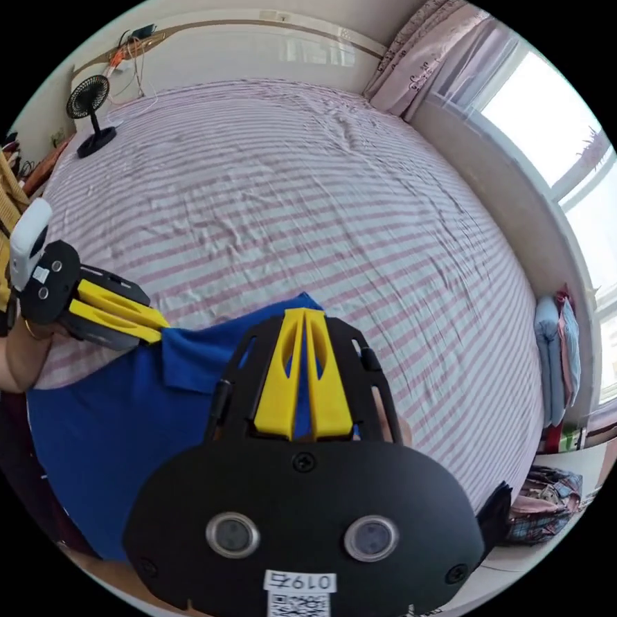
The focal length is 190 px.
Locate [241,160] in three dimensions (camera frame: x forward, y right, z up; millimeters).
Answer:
(465, -201, 448)

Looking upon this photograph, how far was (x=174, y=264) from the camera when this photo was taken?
0.33m

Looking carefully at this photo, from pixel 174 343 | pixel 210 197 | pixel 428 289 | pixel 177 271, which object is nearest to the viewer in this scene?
pixel 174 343

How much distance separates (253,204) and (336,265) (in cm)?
25.1

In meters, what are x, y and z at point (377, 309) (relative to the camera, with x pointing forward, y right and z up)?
(0.405, 0.151, -0.002)

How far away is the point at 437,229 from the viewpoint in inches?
23.48

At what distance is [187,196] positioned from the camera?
38.2 centimetres

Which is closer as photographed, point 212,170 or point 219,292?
point 219,292

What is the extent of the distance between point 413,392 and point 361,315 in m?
0.20

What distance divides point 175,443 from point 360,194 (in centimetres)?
75.2

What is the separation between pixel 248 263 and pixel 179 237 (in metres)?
0.17

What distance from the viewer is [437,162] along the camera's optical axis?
0.99 m

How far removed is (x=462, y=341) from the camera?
0.45m

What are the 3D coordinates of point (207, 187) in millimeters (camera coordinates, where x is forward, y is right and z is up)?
(405, -260, 314)

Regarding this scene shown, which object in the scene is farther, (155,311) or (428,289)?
(428,289)

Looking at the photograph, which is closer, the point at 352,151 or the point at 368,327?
the point at 368,327

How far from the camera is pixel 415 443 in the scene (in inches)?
12.65

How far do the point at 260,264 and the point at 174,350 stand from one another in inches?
8.98

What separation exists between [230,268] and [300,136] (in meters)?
0.66

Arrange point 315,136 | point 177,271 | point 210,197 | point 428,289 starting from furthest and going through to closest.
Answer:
point 315,136 > point 428,289 > point 210,197 > point 177,271

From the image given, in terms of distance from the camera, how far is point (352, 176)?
565 millimetres

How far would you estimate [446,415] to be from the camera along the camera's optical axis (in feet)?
1.18

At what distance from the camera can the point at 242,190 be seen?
0.43 m
